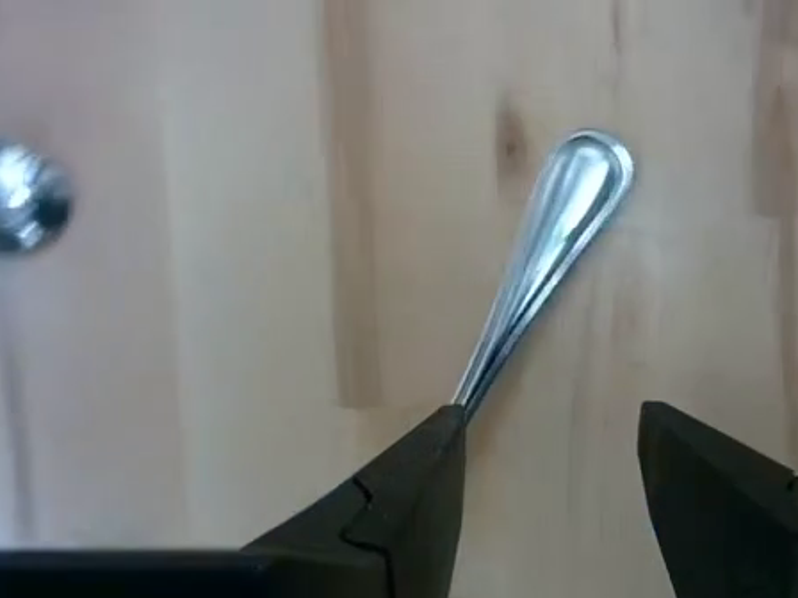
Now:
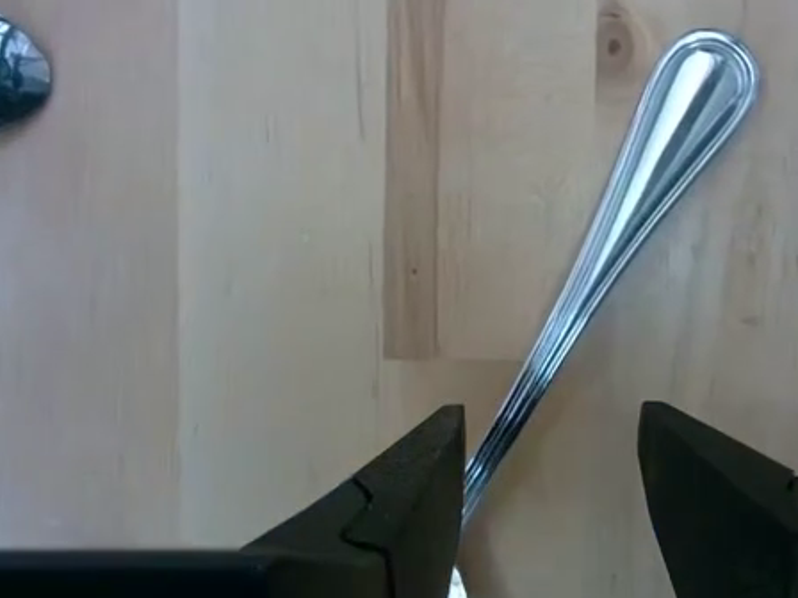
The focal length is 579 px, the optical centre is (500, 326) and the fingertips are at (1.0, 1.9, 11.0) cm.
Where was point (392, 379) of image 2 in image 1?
[347, 424]
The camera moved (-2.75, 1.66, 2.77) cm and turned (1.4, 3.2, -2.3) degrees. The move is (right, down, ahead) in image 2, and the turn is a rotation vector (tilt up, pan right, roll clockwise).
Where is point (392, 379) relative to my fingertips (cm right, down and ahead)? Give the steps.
In image 1: (347, 424)
Lens distortion: small
Corrected for the turn = (347, 424) rotated by (-1.4, -3.2, 2.3) degrees = (307, 433)
Shift in x = 307 - 392 = -85 px
Pixels from centre = 307 - 500 = -193 px
Depth = (focal length * move right - pixels from centre * move ahead) / shift = (579 * (-2.75) - (-193) * 2.77) / (-85) = (-1592.25 - (-534.61)) / (-85) = -1057.64 / (-85) = 12.4 cm
Right of the camera = (x - centre x) * depth / focal length = (392 - 500) * 12.4 / 579 = -2.3 cm
Down from the camera = (y - centre y) * depth / focal length = (379 - 326) * 12.4 / 579 = 1.1 cm
Offset = (right, down, depth) - fingertips = (-2.3, 1.1, 12.4) - (1.0, 1.9, 11.0) = (-3.3, -0.8, 1.4) cm
Would closing now pinch that exact spot? no
